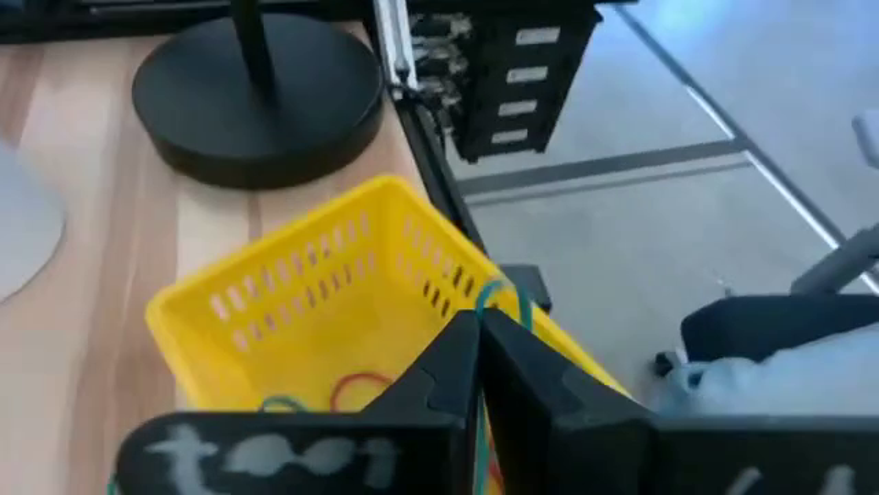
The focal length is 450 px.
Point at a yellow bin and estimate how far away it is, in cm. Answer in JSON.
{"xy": [319, 310], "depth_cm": 21.3}
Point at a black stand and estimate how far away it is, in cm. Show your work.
Position in the image: (257, 88)
Endpoints: (164, 158), (358, 41)
Size in the image = √((358 − 164)² + (158 − 41)²) = 227 px
Physical size ≈ 15.1 cm
Distance from the camera = focal length × physical size / size in the image = 450 × 15.1 / 227 = 29.9 cm
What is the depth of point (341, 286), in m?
0.22
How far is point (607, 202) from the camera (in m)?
1.39
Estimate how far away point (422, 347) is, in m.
0.21
